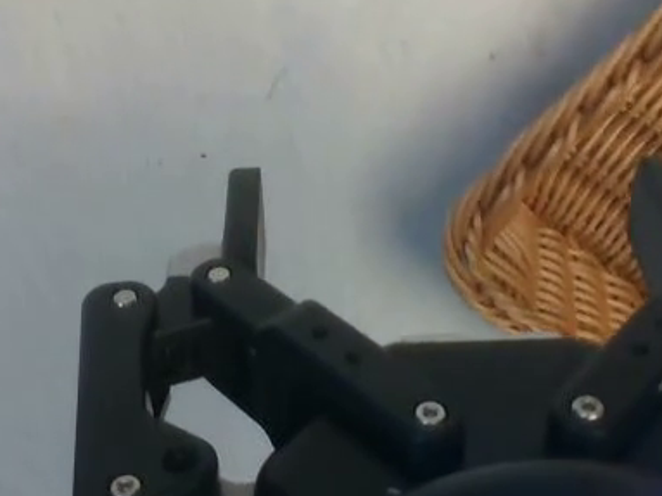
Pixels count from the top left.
Could you tell me how far apart the spot at (x=54, y=358) and the spot at (x=457, y=170) really are? No need to be exact. Spell it out.
Twenty centimetres
Could you tell me how far apart the spot at (x=659, y=101) and the spot at (x=612, y=40) really are? No need to be exact. Spell it out.
Three centimetres
Could you tell me how far apart the spot at (x=514, y=222) and the spot at (x=339, y=75) really are? No need to be exact. Spell it out.
Nine centimetres
what is distance of the spot at (x=54, y=358) to the camera
No need to be exact. Spell it out.
Forty-seven centimetres
